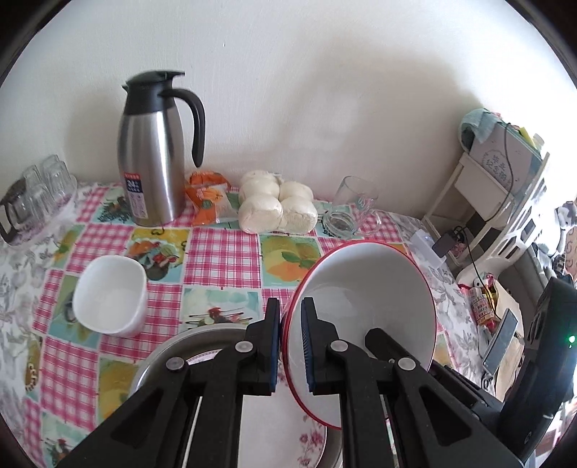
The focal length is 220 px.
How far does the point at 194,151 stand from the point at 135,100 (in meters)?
0.133

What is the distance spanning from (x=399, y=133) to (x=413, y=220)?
0.281 meters

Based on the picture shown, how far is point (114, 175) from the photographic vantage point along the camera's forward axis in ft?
1.351

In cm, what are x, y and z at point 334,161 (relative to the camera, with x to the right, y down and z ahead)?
(11.8, -21.6, 51.7)

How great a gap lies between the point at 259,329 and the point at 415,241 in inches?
22.24

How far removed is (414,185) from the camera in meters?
0.595

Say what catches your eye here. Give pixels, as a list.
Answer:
- metal basin (170,353)
- floral plate (314,445)

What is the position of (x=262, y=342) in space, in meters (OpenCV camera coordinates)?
(-0.010, 0.038, 0.082)

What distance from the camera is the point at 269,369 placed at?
0.071m

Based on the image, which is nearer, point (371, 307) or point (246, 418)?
point (371, 307)

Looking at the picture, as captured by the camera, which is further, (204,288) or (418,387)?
(204,288)

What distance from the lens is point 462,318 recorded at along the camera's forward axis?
399 mm

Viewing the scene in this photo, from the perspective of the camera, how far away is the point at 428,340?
0.405 feet

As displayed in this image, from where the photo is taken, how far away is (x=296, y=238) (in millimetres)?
433

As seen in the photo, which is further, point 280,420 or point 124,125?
point 124,125

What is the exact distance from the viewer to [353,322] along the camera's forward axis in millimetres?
168

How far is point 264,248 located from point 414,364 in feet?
1.127

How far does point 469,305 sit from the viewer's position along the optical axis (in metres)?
0.444
